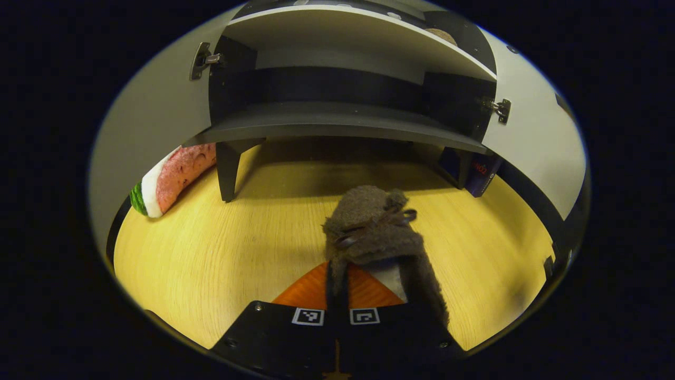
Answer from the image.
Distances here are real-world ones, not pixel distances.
Question: If I drew a straight line from the spot at pixel 363,307 to the spot at pixel 313,212, how long would it be?
Answer: A straight line from the spot at pixel 363,307 to the spot at pixel 313,212 would be 0.175 m long.

Question: distance from the spot at pixel 365,312 to the spot at pixel 212,211?
Answer: In the real scene, the spot at pixel 365,312 and the spot at pixel 212,211 are separated by 0.252 m, point to point.

Question: What is the distance between the spot at pixel 371,97 and the spot at pixel 356,81, measured point to point?
Answer: The spot at pixel 356,81 lies at a distance from the spot at pixel 371,97 of about 0.067 m.

Question: Tell me: the spot at pixel 356,81 or the spot at pixel 365,312, which is nearer the camera?
Answer: Between the spot at pixel 356,81 and the spot at pixel 365,312, the one closer to the camera is the spot at pixel 365,312.

